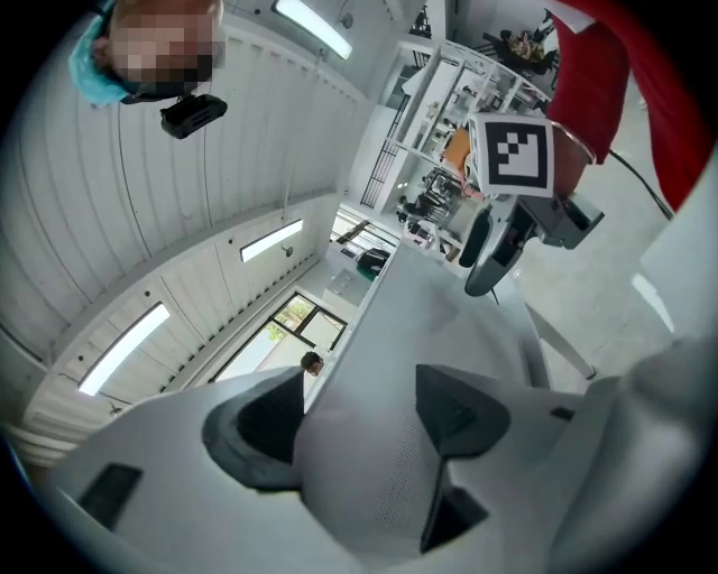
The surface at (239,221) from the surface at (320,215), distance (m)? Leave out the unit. 2.22
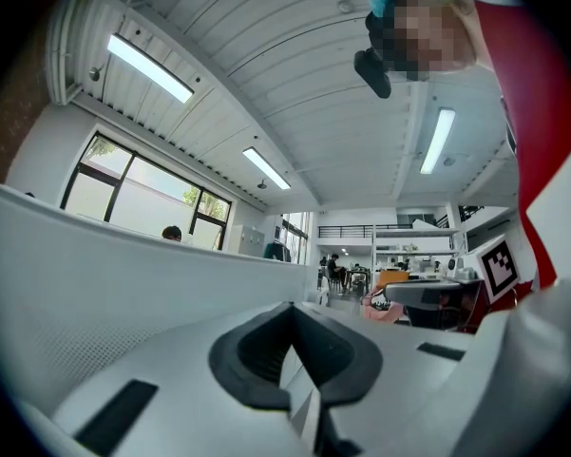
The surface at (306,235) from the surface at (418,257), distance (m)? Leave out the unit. 3.72
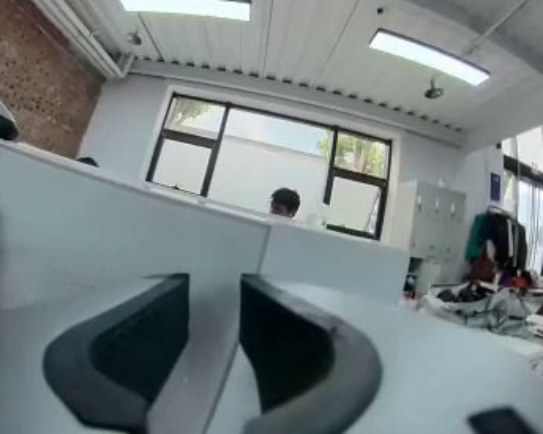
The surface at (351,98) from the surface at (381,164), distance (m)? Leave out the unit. 1.06
